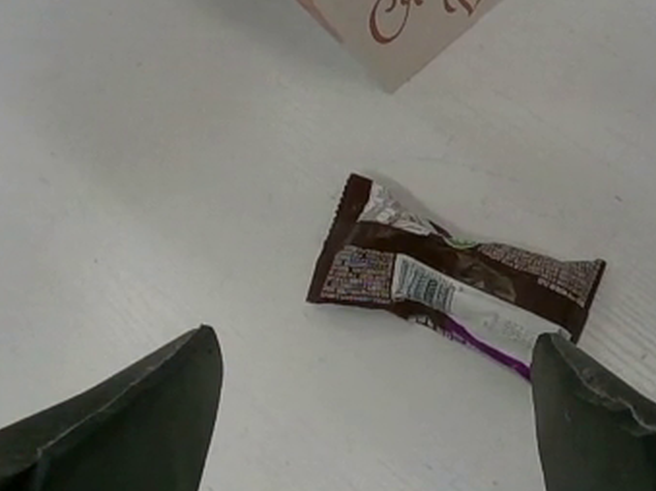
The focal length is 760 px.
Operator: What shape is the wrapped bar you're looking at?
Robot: Long and roughly rectangular
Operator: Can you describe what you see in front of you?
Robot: A dark brown wrapped snack bar lies on a pale surface between my two dark gripper fingers, with the corner of a beige item with reddish-brown lettering at the top.
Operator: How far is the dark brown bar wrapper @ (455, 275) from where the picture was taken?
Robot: about 308 millimetres
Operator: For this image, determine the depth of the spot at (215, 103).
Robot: about 403 millimetres
